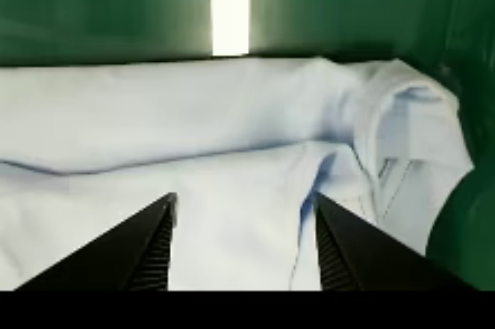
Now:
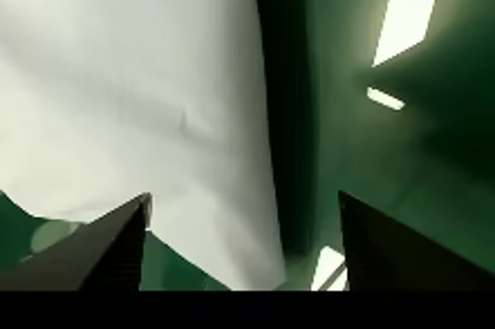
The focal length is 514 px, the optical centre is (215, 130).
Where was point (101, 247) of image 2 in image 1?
on the gripper
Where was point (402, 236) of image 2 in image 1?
on the gripper
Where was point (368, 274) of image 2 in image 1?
on the gripper
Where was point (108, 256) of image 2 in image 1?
on the gripper
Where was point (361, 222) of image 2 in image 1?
on the gripper
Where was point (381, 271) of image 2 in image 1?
on the gripper
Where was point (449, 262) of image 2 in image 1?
on the gripper
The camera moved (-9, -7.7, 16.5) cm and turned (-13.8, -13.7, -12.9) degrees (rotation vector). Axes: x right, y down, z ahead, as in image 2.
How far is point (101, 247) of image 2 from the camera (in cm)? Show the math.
Same point in image 1: it moves with the camera, so can't triangulate
Depth by eye ≈ 12.8 cm
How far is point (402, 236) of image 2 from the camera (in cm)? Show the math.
Same point in image 1: it moves with the camera, so can't triangulate
Depth by eye ≈ 12.8 cm
